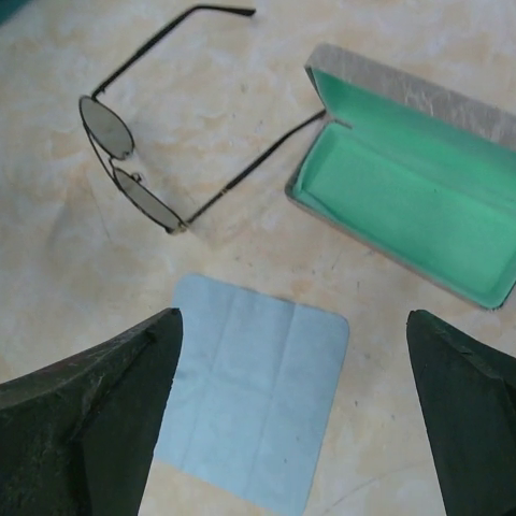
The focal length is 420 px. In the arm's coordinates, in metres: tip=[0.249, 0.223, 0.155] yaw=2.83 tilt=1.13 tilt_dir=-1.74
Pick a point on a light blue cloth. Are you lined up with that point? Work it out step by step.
Light blue cloth: pixel (246, 414)
Where the gripper would land, going straight down: (353, 339)
Gap right in the picture ≈ -0.075 m
Gap up in the picture ≈ -0.050 m
Picture right, in the arm's axes = (cos(yaw), sin(yaw)) = (cos(2.83), sin(2.83)) = (-0.952, 0.307)
Picture up, in the arm's axes = (-sin(yaw), cos(yaw)) = (-0.307, -0.952)
Move = gap right × picture right + gap up × picture up = -0.075 × (-0.952, 0.307) + (-0.050) × (-0.307, -0.952) = (0.087, 0.025) m
New position = tip + move = (0.249, 0.223) + (0.087, 0.025) = (0.336, 0.248) m
Length of the move = √(0.087² + 0.025²) = 0.091 m
Lined up (within 0.02 m)? 0.091 ≥ 0.02, so no
